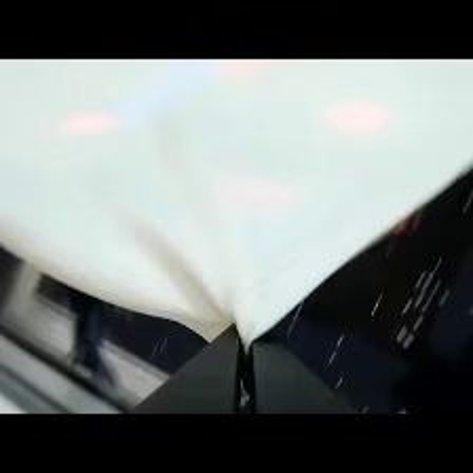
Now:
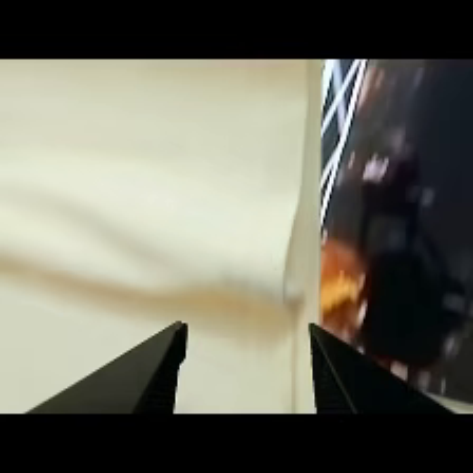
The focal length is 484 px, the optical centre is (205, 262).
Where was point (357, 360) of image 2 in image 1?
on the gripper
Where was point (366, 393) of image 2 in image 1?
on the gripper
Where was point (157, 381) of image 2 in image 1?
on the gripper
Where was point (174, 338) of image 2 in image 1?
on the gripper
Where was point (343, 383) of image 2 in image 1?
on the gripper
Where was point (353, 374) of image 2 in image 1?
on the gripper
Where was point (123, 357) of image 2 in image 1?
on the gripper
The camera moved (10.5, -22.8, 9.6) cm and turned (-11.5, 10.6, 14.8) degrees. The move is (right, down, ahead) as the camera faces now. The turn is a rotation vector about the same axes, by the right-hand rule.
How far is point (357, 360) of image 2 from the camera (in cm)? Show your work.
In image 1: it moves with the camera, so can't triangulate
Depth by eye ≈ 13.3 cm
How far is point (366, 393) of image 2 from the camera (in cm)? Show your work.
In image 1: it moves with the camera, so can't triangulate
Depth by eye ≈ 11.3 cm
